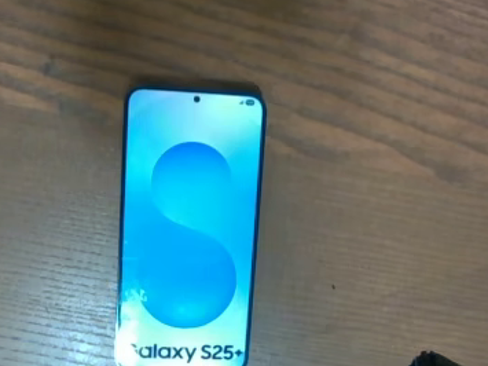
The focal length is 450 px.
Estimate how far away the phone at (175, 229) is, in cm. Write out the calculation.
Physical size ≈ 7.3 cm
Edge pixels: (121, 227), (256, 233)
Apparent size = √((256 − 121)² + (233 − 227)²) = 135 px
Distance from the camera = focal length × physical size ÷ apparent size = 450 × 7.3 ÷ 135 = 24.3 cm
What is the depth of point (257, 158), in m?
0.24
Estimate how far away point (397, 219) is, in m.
0.26
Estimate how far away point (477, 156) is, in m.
0.26
